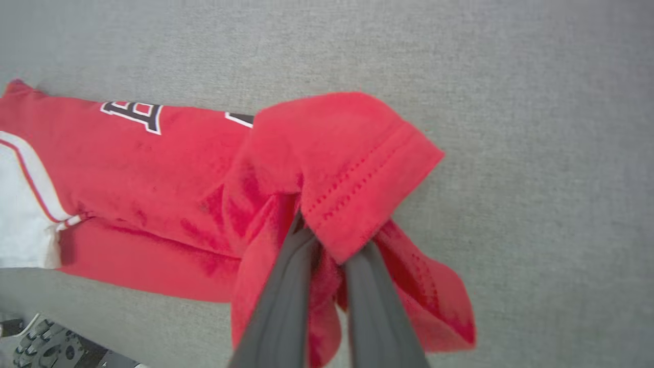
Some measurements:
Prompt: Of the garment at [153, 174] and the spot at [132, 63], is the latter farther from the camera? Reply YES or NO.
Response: YES

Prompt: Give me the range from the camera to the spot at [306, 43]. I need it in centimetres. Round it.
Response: 18

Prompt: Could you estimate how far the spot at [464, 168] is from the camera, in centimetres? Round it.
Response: 15

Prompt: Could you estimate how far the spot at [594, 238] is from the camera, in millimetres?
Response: 129

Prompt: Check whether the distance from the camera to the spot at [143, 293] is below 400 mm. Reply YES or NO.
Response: YES

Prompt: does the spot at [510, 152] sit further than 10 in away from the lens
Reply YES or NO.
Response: NO

